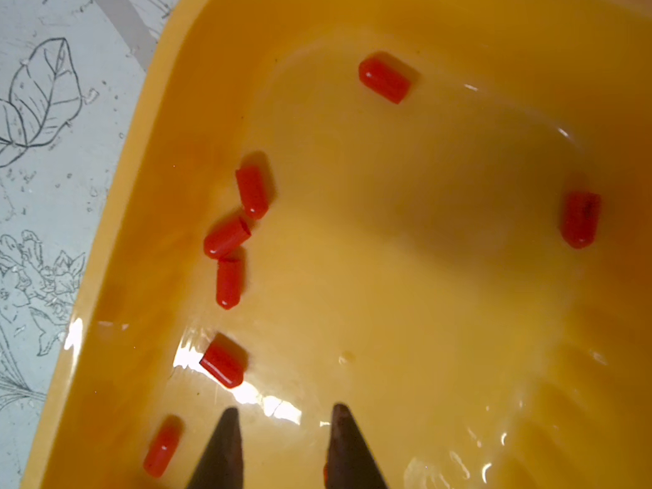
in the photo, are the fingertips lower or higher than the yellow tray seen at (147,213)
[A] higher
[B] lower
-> [B]
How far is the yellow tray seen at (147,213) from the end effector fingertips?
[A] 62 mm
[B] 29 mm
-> [A]
